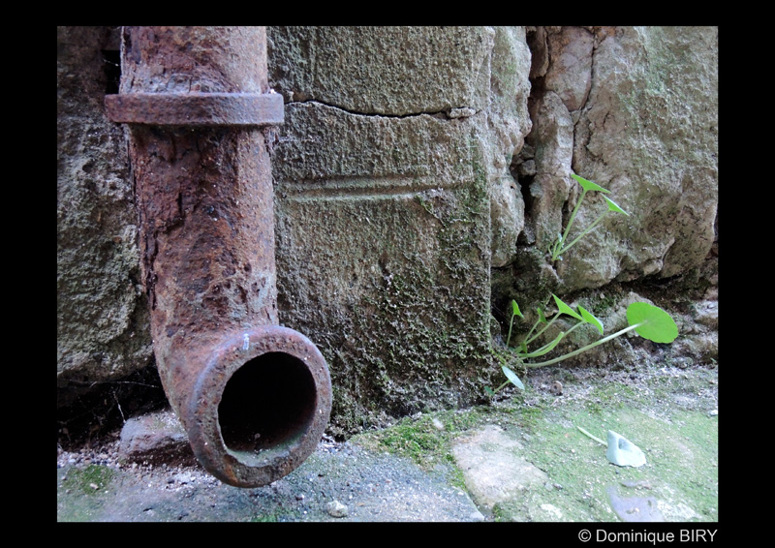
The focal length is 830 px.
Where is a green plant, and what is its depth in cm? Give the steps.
Location: (636, 322)
Endpoints: (507, 346), (669, 317)
Span in pixels = √((669 − 507)² + (346 − 317)²) = 165 px
Actual span ≈ 13.9 cm
Distance from the camera = focal length × actual span ÷ span in pixels = 830 × 13.9 ÷ 165 = 69.9 cm
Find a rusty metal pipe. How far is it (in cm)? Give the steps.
Location: (218, 248)
Endpoints: (175, 27), (261, 484)
Span in pixels = √((261 − 175)² + (484 − 27)²) = 465 px
Actual span ≈ 29.7 cm
Distance from the camera = focal length × actual span ÷ span in pixels = 830 × 29.7 ÷ 465 = 53.0 cm
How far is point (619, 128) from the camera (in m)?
0.80
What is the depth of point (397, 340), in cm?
69.2
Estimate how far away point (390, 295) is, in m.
0.69
